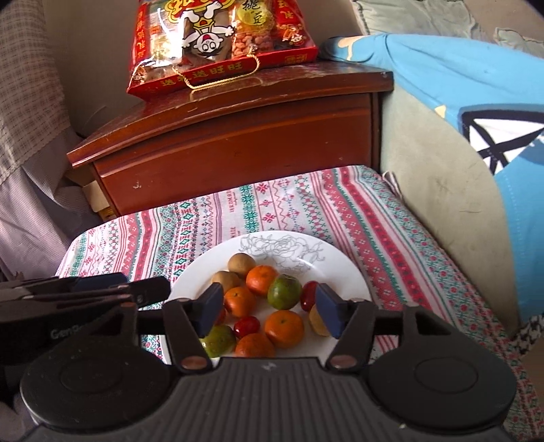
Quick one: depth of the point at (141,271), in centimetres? around 31.0 cm
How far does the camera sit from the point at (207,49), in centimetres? around 39.1 cm
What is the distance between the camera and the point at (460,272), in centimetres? around 21.5 cm
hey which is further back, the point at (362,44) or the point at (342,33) the point at (342,33)
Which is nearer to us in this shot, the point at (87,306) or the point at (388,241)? the point at (87,306)
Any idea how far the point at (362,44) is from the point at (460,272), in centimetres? around 37.1 cm
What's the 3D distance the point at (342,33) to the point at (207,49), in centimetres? around 40.0 cm
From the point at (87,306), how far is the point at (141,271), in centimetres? around 23.7 cm
